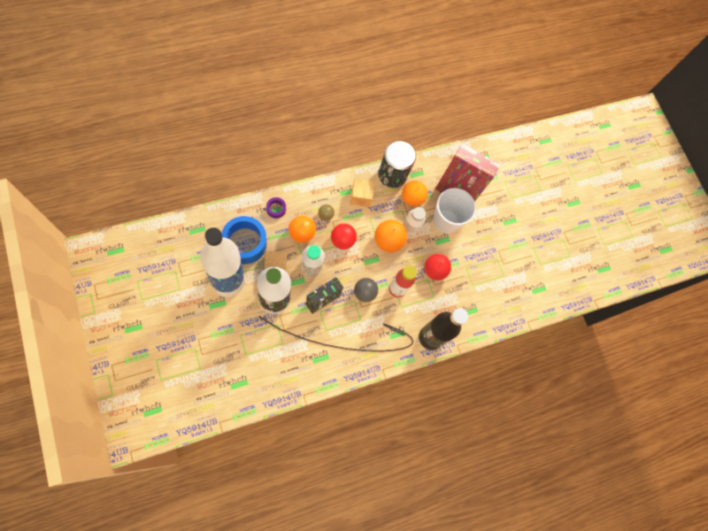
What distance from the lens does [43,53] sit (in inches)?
91.48

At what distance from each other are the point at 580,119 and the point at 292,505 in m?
1.502

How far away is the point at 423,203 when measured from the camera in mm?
1403

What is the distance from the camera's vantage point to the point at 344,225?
4.381 ft

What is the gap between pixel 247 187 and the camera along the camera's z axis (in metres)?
2.255

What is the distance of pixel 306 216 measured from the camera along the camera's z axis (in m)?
1.341

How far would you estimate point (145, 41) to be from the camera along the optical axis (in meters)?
2.397

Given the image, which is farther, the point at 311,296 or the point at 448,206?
the point at 448,206

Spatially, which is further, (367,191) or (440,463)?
(440,463)

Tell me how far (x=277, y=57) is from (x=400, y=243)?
57.42 inches

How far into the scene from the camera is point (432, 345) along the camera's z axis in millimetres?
1275

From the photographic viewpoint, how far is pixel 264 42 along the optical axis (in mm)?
2464

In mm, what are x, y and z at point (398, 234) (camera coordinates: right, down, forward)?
(103, -70, 1325)

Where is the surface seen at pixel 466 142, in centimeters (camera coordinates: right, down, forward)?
(29.4, -32.0, 150.1)

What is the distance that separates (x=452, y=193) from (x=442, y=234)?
11.0 centimetres

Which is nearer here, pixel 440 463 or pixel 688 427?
pixel 440 463

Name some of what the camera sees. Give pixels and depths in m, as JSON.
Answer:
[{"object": "bottle", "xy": [312, 260], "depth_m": 1.264}, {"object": "box", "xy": [468, 173], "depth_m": 1.313}]

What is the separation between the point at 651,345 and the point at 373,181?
1.515 metres
